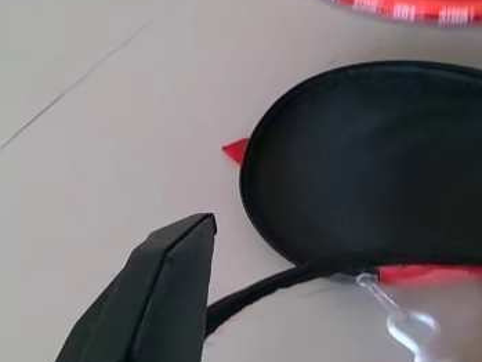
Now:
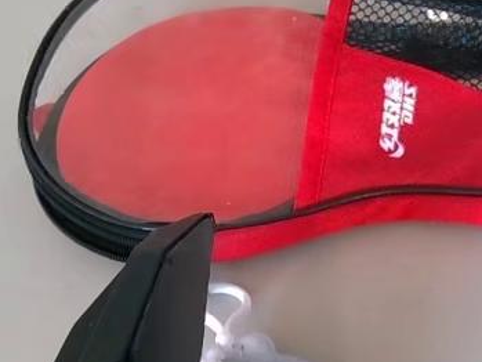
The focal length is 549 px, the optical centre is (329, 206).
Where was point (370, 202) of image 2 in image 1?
out of view
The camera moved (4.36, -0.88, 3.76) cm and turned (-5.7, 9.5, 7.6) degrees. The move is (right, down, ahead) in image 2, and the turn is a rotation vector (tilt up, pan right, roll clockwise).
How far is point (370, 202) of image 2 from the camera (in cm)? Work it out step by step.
Match in image 1: out of view, so can't triangulate
Depth ≈ 25.1 cm
